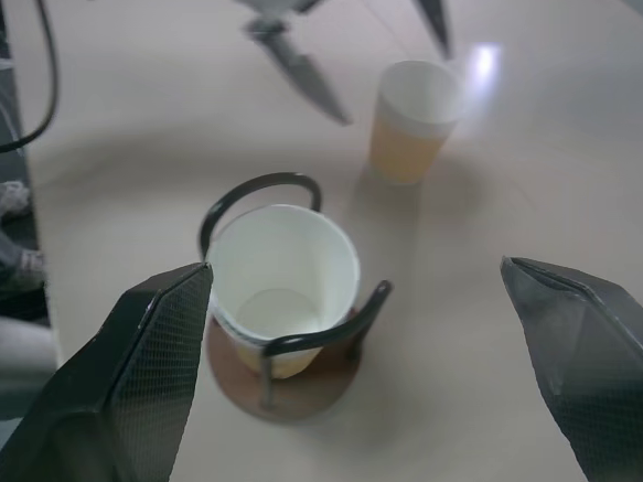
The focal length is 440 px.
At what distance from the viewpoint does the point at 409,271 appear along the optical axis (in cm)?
33.5

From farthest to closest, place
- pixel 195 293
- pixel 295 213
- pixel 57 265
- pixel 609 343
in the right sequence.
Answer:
pixel 57 265
pixel 295 213
pixel 195 293
pixel 609 343

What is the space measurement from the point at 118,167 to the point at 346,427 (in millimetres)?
274

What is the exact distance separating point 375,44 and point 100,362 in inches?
19.36

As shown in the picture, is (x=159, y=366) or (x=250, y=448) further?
(x=250, y=448)

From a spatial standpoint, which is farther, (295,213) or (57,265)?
(57,265)

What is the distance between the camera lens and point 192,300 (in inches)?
3.50

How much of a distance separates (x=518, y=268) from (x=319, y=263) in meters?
0.165

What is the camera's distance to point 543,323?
85mm

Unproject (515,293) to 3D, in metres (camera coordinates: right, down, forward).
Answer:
(0.043, 0.012, 0.096)

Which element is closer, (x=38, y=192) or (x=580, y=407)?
(x=580, y=407)

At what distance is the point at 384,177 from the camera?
38.4 cm

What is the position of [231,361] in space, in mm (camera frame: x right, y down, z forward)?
(-60, 80, 288)

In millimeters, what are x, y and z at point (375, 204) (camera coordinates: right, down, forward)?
(46, -31, 368)

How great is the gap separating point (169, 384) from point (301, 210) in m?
0.157

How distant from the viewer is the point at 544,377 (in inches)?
3.36

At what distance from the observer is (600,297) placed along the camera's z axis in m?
0.071

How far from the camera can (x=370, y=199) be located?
370mm

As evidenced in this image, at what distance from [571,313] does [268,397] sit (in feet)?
0.770

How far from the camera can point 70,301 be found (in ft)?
0.999

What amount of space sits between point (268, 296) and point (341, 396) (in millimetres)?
81

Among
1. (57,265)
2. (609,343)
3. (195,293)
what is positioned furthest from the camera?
(57,265)

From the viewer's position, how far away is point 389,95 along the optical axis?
0.331m
